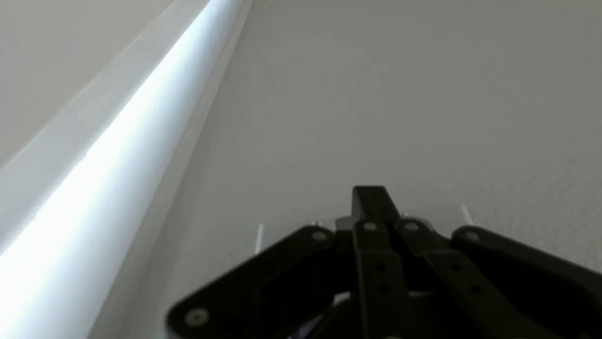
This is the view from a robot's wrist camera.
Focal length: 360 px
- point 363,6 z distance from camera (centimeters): 50.2
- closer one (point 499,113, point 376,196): point 376,196
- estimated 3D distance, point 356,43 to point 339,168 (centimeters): 21.1
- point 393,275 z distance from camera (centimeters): 9.4
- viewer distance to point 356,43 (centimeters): 41.0
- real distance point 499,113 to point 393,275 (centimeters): 23.1
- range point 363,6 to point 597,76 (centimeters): 29.9
